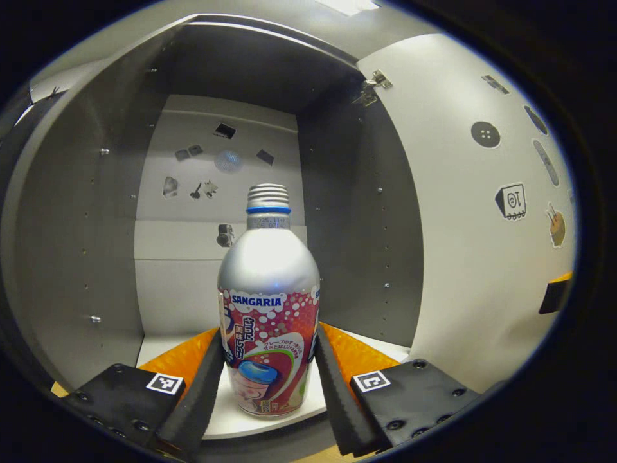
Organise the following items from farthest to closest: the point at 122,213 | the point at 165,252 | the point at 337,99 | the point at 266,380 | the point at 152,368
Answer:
the point at 337,99 → the point at 165,252 → the point at 122,213 → the point at 266,380 → the point at 152,368

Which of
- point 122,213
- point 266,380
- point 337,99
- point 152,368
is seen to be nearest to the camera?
point 152,368

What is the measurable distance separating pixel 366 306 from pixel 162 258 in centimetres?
35.8

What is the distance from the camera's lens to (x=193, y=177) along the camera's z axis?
34.4cm

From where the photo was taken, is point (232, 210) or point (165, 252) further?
point (232, 210)

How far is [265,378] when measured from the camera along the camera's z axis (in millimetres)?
91

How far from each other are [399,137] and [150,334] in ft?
1.861

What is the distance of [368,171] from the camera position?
12.82 inches

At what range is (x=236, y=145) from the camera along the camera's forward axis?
40.5 centimetres

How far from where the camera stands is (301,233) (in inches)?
18.21

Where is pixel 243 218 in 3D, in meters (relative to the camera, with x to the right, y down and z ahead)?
(-0.125, -0.028, 0.390)

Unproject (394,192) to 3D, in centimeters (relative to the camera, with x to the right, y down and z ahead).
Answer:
(12.9, -6.4, 28.4)

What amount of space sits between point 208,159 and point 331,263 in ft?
1.122

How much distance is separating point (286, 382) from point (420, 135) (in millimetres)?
331

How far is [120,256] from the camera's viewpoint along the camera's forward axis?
0.632 ft

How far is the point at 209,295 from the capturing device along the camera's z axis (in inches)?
13.06

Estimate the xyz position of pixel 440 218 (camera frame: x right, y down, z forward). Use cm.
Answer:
(16.3, -1.8, 21.6)

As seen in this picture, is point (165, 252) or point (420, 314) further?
point (165, 252)

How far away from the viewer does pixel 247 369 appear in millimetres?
91

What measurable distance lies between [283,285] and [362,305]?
277 millimetres

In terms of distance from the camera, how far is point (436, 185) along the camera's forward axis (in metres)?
0.219

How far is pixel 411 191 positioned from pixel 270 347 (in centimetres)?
26.6

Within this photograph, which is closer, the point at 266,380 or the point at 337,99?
the point at 266,380
